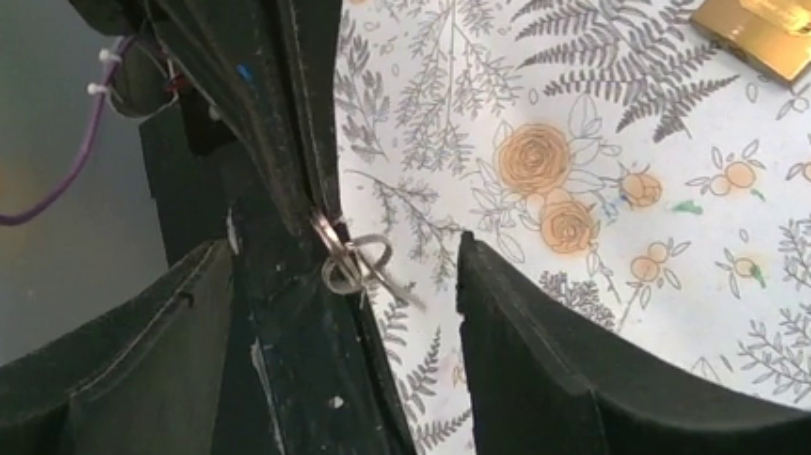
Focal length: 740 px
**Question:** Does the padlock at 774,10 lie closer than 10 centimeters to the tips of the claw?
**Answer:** no

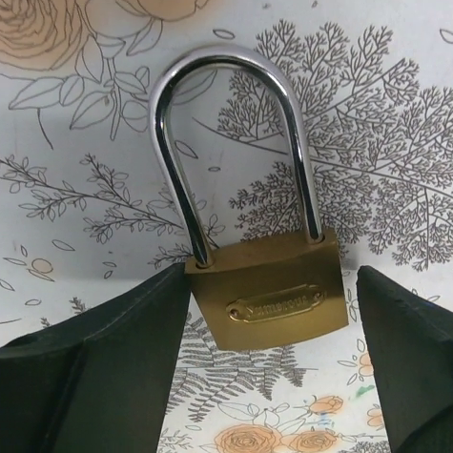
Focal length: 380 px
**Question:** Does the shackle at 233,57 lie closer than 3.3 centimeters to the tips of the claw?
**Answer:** no

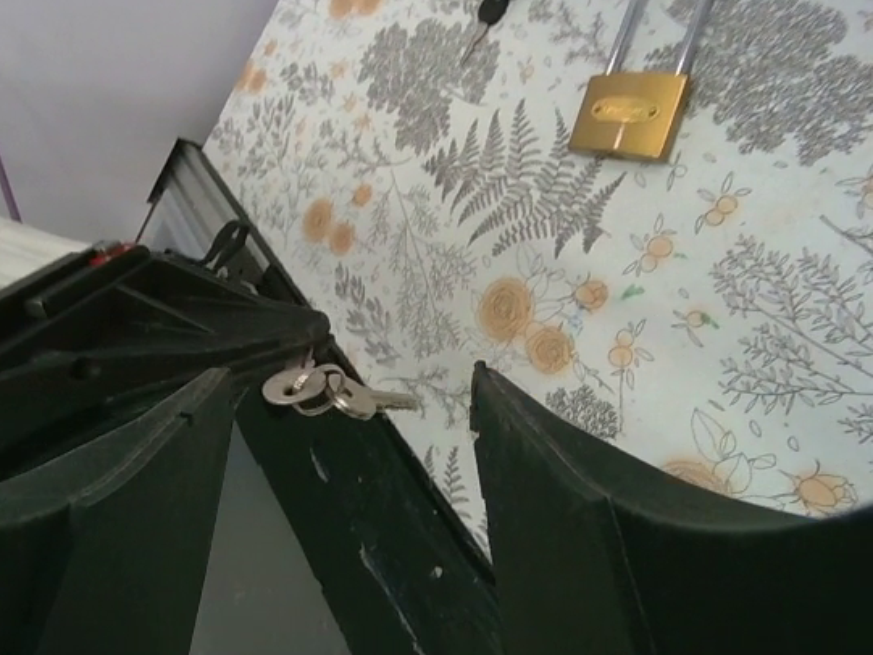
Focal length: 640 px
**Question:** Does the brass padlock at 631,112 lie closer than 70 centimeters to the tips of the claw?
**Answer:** yes

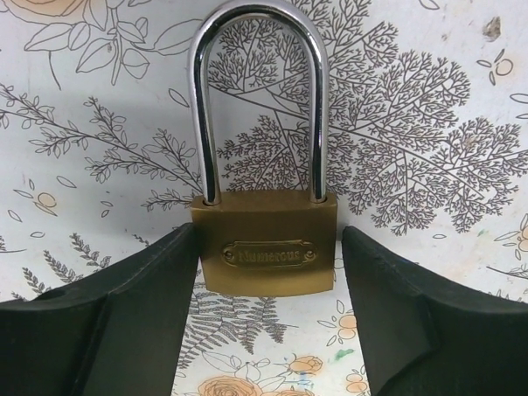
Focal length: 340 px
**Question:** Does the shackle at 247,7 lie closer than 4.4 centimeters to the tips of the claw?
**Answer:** no

